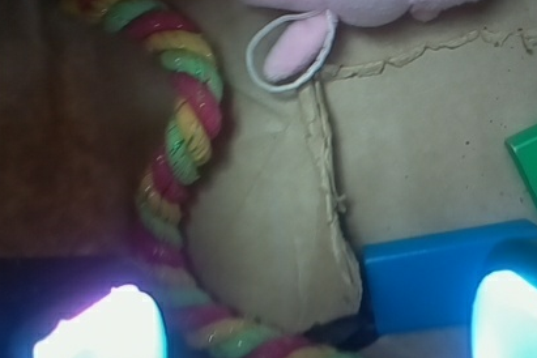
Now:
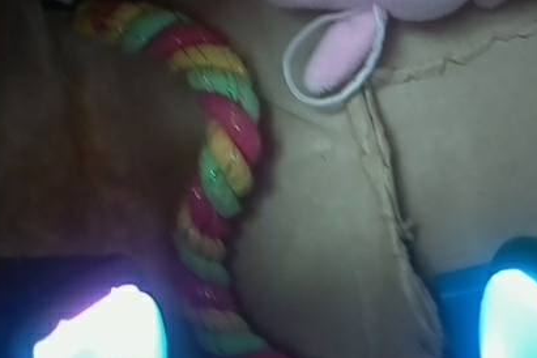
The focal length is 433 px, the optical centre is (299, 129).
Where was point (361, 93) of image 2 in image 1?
[311, 84]
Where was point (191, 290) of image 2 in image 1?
[148, 248]
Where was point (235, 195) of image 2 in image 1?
[195, 164]
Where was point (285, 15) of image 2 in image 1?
[252, 11]
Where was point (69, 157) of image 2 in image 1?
[47, 120]
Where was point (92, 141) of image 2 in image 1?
[67, 109]
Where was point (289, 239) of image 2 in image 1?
[240, 208]
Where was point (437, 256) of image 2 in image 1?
[366, 229]
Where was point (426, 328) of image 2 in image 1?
[350, 285]
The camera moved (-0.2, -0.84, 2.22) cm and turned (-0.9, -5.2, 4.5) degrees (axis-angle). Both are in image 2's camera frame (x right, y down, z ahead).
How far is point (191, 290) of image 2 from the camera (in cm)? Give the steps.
Same point in image 1: (148, 248)
Lens distortion: small
With the camera's turn undone = (148, 248) rotated by (0.9, 5.2, -4.5) degrees = (200, 247)
Disparity in y = 247 - 290 = -43 px
Pixels from centre = 247 - 129 = 118 px
Depth = (focal length * move down - pixels from centre * move ahead) / disparity = (433 * (-0.84) - 118 * 2.22) / (-43) = (-363.72 - 261.96) / (-43) = -625.68 / (-43) = 14.6 cm
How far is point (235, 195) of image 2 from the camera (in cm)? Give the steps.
Same point in image 1: (195, 164)
Lens distortion: small
With the camera's turn undone = (195, 164) rotated by (0.9, 5.2, -4.5) degrees = (239, 163)
Disparity in y = 163 - 195 = -32 px
Pixels from centre = 163 - 129 = 34 px
Depth = (focal length * move down - pixels from centre * move ahead) / disparity = (433 * (-0.84) - 34 * 2.22) / (-32) = (-363.72 - 75.48) / (-32) = -439.2 / (-32) = 13.7 cm
